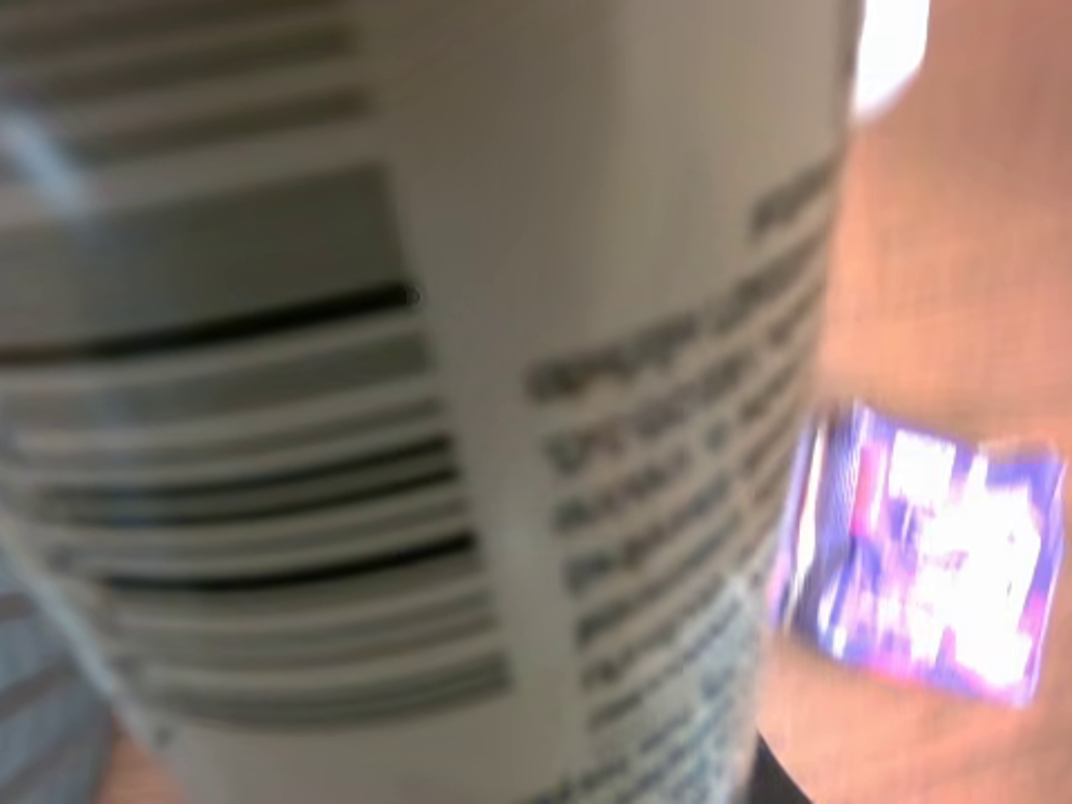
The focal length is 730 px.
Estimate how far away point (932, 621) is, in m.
0.37
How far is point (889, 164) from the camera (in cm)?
46.3
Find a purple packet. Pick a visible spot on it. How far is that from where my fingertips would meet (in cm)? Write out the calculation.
Where the fingertips would meet: at (536, 661), depth: about 9.5 cm
Purple packet: at (921, 554), depth: about 36.9 cm
Forward = object depth - fingertip depth = 36.9 - 9.5 = 27.4 cm
Right of the fingertips: about 19.4 cm
Down from the fingertips: about 4.3 cm
Total distance = sqrt(forward^2 + right^2 + down^2) = sqrt(27.4^2 + 19.4^2 + 4.3^2) = 33.8 cm
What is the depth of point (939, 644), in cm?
36.8
